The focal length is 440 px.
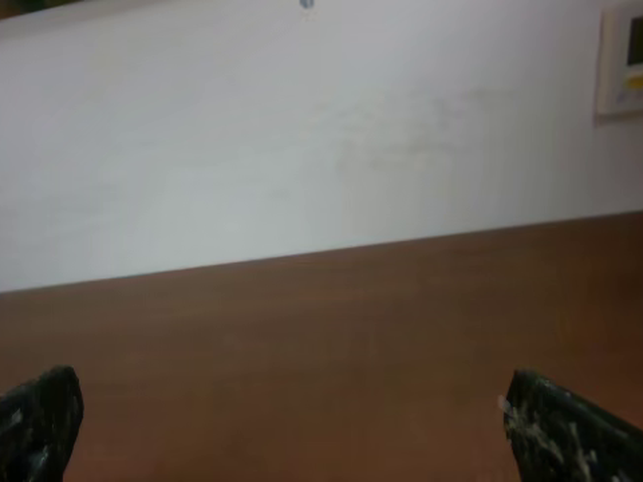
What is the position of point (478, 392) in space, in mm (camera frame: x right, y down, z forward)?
(127, 123, 360)

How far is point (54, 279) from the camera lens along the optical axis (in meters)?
0.679

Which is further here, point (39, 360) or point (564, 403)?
point (39, 360)

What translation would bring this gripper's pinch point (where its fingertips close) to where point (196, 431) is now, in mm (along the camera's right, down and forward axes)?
(-100, 127, 266)

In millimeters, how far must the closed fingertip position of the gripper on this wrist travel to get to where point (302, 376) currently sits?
326

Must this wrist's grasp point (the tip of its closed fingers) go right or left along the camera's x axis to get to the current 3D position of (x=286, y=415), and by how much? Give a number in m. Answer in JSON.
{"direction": "left", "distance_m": 0.024}

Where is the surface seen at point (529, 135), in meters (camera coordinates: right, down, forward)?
(0.271, -0.137, 0.581)

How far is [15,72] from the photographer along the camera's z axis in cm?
55.5

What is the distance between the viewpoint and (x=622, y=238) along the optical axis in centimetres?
55.5

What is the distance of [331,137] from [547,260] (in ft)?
1.011

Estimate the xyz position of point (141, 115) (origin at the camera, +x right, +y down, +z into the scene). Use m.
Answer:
(-0.245, -0.171, 0.576)

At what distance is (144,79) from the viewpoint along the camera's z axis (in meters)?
0.558

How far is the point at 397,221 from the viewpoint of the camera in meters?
0.631

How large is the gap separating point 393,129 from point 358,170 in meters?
0.071

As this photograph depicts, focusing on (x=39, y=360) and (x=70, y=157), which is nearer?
(x=39, y=360)

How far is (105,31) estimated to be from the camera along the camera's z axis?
53.4 cm

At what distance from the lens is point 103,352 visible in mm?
489

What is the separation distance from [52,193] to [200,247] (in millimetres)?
232

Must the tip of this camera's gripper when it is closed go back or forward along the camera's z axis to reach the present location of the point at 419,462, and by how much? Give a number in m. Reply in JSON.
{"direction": "forward", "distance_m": 0.214}

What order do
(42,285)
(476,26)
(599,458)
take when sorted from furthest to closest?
(42,285) → (476,26) → (599,458)

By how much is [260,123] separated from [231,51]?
3.80 inches

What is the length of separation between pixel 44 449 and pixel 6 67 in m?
0.659

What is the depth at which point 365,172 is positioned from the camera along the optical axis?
604mm

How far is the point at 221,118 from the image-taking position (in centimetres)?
57.6

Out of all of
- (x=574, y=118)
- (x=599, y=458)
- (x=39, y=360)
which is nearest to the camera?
(x=599, y=458)

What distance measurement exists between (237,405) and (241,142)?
1.147ft

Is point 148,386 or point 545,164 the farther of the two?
point 545,164
